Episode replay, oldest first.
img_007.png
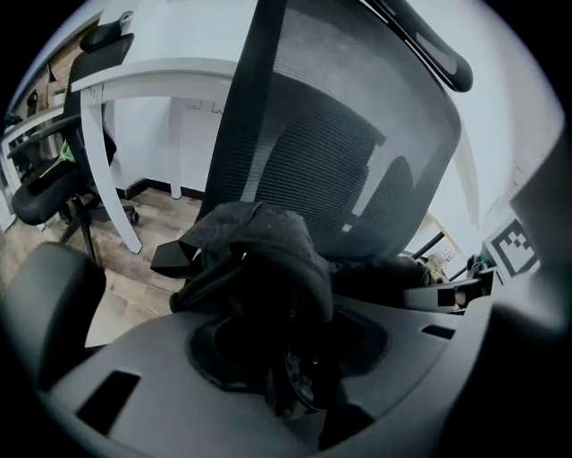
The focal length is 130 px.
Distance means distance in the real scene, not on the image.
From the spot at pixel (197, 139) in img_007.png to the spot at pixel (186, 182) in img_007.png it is 11.1 in.
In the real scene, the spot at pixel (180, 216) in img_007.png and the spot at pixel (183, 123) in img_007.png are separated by 20.1 in, point to point.
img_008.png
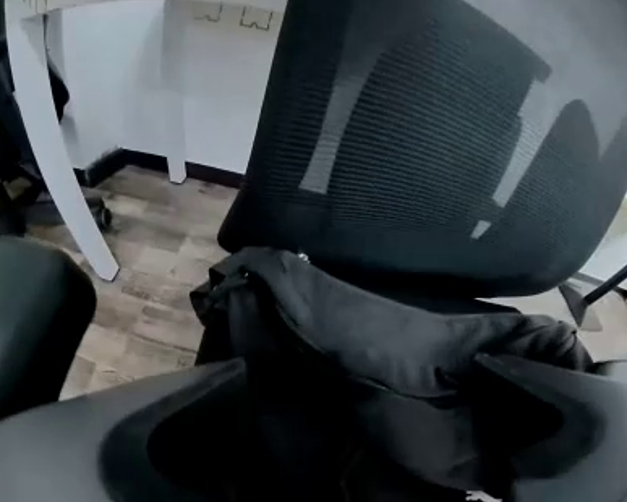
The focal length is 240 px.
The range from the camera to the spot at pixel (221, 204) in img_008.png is 33.2 in.
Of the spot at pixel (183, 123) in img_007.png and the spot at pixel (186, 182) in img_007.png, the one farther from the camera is the spot at pixel (186, 182) in img_007.png.
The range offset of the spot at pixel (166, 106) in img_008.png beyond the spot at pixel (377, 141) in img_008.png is 21.9 in.
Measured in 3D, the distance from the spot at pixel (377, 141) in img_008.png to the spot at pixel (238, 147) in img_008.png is 30.0 in.
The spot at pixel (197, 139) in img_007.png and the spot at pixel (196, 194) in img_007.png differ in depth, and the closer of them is the spot at pixel (197, 139) in img_007.png.
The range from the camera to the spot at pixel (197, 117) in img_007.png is 19.4 in.
